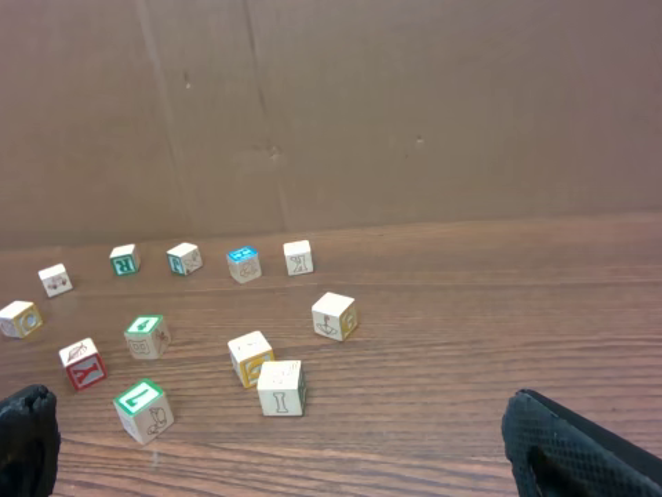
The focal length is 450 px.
Of pixel (603, 169) and pixel (124, 405), which is a longer way from the camera?
Options: pixel (603, 169) | pixel (124, 405)
Answer: pixel (603, 169)
Along the viewing direction, how far away is pixel (98, 285)?
Options: 258 millimetres | 568 millimetres
Answer: 568 millimetres
For this image, determine the depth of pixel (10, 264).
Options: 1447 millimetres | 312 millimetres | 671 millimetres | 145 millimetres
Answer: 671 millimetres
Please report the distance between the lens and pixel (301, 109).
Options: 580 millimetres | 2168 millimetres | 1122 millimetres | 4192 millimetres
Answer: 580 millimetres
Tell which is farther away: pixel (451, 185) or pixel (519, 289).
Options: pixel (451, 185) | pixel (519, 289)
Answer: pixel (451, 185)
Measure pixel (98, 285) to pixel (451, 185), straight line.
Options: 484 millimetres | 856 millimetres
Answer: 484 millimetres
